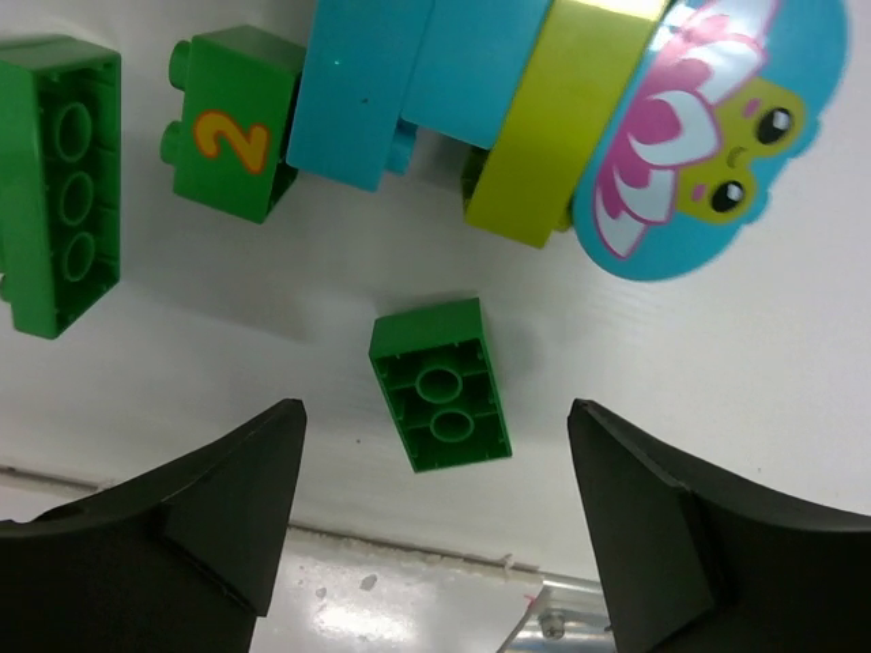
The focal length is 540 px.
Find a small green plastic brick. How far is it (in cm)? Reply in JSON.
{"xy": [428, 353], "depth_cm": 14.7}
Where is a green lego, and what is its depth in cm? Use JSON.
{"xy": [237, 75], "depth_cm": 9.7}
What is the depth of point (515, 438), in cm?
19.0
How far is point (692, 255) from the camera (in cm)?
11.7
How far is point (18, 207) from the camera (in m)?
0.11
